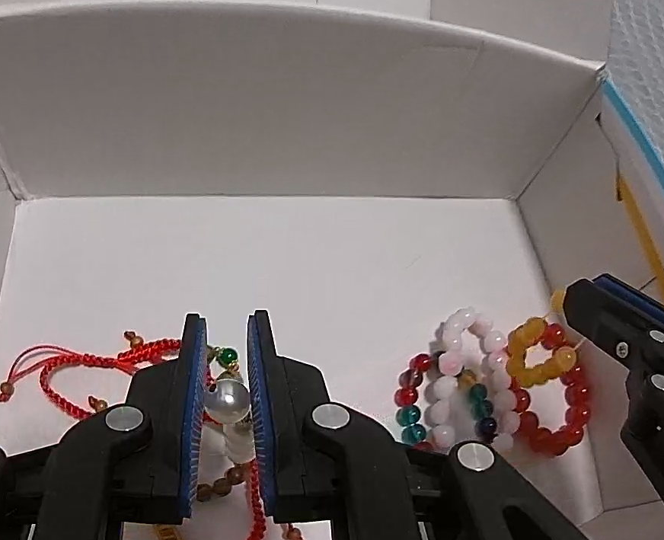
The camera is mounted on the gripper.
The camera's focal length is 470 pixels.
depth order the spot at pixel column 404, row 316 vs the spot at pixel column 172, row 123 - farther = The spot at pixel column 404, row 316.
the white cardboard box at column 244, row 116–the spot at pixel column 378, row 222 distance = 10.6 cm.
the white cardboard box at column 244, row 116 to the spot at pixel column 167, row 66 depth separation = 3.4 cm.
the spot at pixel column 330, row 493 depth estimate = 7.1 cm.
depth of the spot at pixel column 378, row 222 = 27.5 cm.
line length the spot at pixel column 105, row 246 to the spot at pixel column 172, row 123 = 7.4 cm.
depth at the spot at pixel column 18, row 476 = 6.1 cm.
